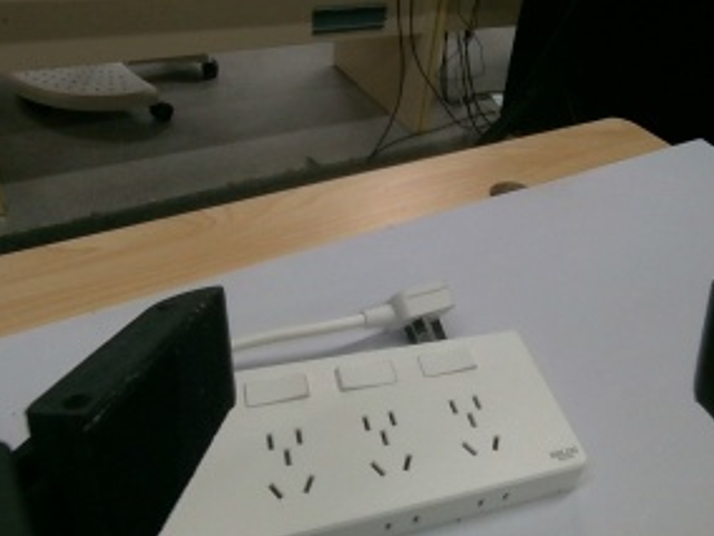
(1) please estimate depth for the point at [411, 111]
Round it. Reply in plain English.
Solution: The point at [411, 111] lies at roughly 1.79 meters from the camera.
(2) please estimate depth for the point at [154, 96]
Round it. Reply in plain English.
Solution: The point at [154, 96] lies at roughly 1.69 meters from the camera.
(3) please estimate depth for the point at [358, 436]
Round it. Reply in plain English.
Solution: The point at [358, 436] lies at roughly 0.25 meters from the camera.
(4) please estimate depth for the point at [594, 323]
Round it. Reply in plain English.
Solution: The point at [594, 323] lies at roughly 0.35 meters from the camera.
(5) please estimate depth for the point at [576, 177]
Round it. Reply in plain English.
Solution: The point at [576, 177] lies at roughly 0.49 meters from the camera.
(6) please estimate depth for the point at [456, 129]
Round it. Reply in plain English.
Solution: The point at [456, 129] lies at roughly 1.88 meters from the camera.
